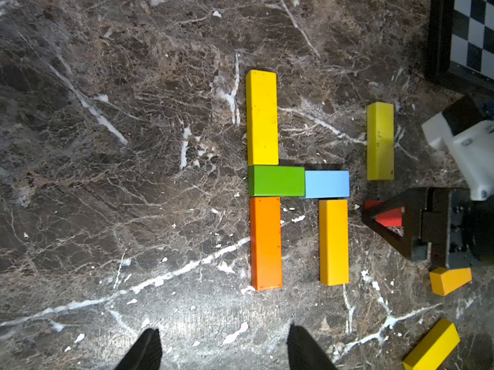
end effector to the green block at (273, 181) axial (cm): 17.0
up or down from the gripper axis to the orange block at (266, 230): down
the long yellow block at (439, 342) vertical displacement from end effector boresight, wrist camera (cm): down: 21.7
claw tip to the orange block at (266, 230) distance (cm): 16.2
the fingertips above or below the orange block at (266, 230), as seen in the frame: below
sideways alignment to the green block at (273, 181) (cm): right: 5.4
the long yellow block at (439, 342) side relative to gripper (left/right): right
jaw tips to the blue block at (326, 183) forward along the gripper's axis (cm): 18.8
